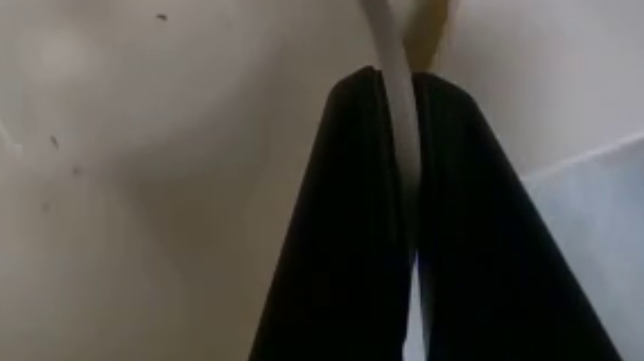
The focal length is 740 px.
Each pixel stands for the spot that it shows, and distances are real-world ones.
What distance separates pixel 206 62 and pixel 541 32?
9.9 centimetres

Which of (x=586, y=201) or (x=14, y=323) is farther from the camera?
(x=586, y=201)

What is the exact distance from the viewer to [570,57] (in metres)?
0.206

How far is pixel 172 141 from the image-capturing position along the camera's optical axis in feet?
0.589

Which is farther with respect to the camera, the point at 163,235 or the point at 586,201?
the point at 586,201

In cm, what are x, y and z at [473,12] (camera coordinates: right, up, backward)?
(4.5, 5.1, -21.7)

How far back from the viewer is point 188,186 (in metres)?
0.179

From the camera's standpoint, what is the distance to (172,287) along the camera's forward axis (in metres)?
0.175

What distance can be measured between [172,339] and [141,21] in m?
0.073

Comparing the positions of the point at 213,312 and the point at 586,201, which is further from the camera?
the point at 586,201

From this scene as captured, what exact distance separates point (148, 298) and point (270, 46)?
0.065 meters

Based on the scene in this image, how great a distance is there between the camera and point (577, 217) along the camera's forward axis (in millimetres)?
604

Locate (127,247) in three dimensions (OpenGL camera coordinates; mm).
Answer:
(-47, -16, -182)

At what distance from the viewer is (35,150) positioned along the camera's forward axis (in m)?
0.187

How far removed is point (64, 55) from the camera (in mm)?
180

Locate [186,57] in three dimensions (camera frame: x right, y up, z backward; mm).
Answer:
(-32, 29, -174)

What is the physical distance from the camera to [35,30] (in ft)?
0.588

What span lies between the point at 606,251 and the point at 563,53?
1.415ft

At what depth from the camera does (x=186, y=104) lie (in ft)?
0.580

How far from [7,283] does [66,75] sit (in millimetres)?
51

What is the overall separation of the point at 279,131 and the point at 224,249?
0.030 metres
